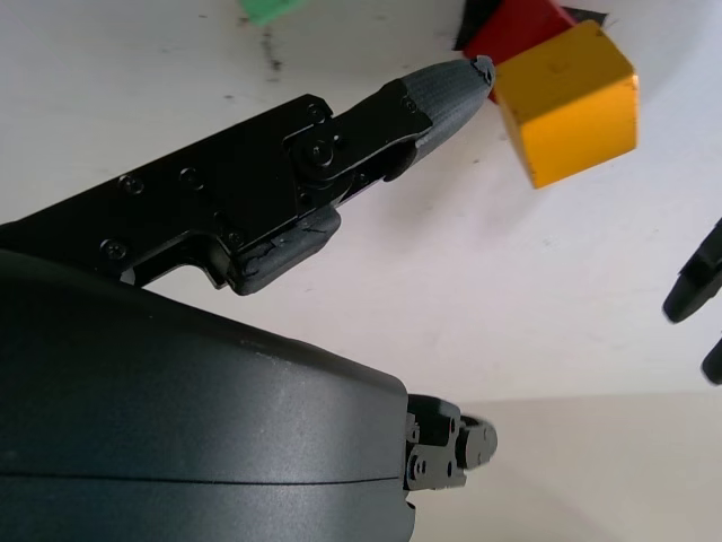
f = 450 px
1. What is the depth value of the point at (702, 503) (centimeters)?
74.4 centimetres
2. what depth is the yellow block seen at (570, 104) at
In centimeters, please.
18.7 centimetres
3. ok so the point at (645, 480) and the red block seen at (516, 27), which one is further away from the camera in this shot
The point at (645, 480)
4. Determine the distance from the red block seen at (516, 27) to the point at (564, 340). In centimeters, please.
45.3 centimetres
